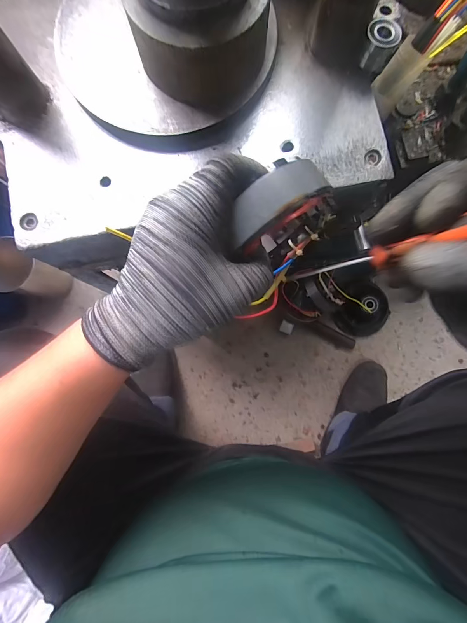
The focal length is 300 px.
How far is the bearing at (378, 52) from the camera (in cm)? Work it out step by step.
Edge pixels: (385, 19), (371, 79)
Physical size: about 7.4 cm
Apparent size = sqrt((385 - 371)^2 + (79 - 19)^2) = 62 px
Depth = focal length * physical size / apparent size = 300 * 7.4 / 62 = 35.8 cm
